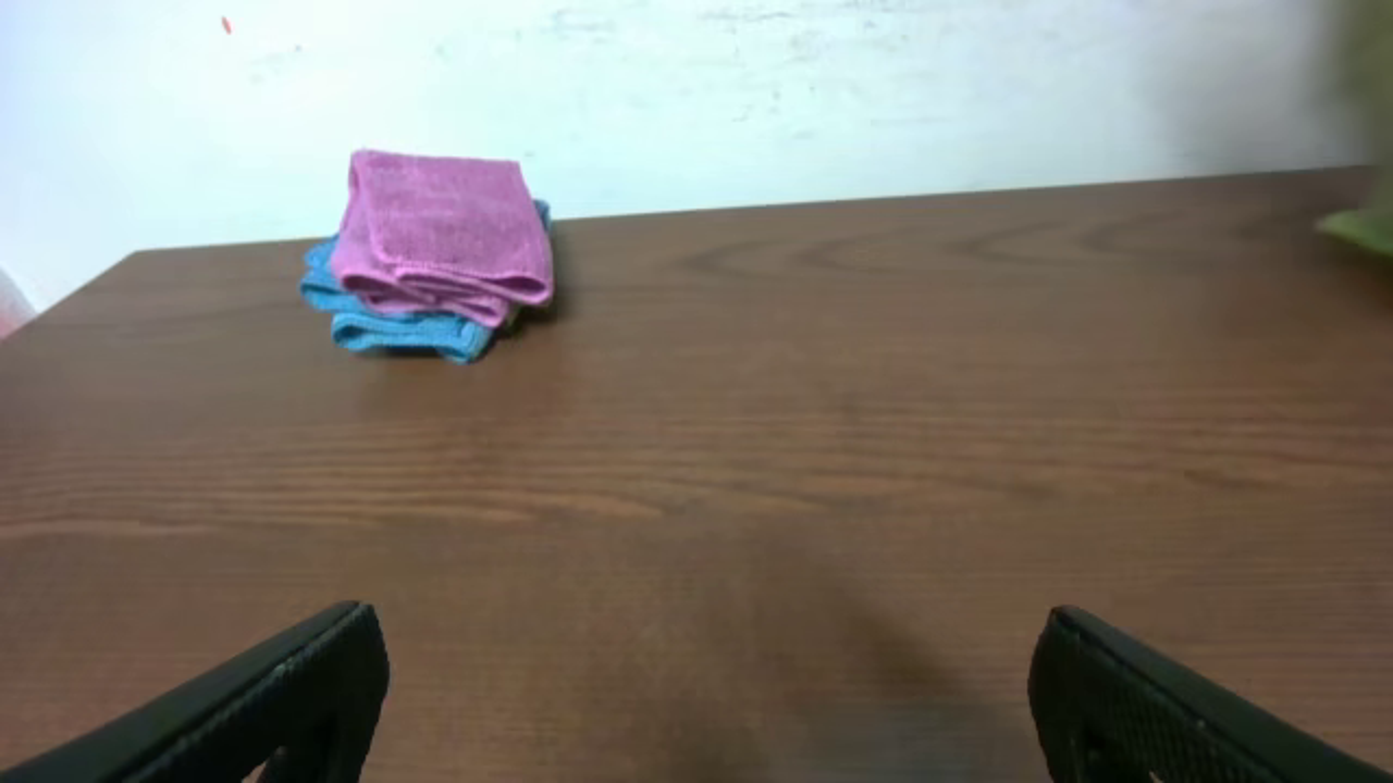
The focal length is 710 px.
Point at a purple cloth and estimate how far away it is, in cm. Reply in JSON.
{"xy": [442, 249], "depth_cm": 41.8}
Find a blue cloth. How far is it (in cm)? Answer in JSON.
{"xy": [364, 329], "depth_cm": 43.9}
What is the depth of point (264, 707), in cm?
7.1
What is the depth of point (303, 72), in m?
0.588
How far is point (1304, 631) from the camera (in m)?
0.256
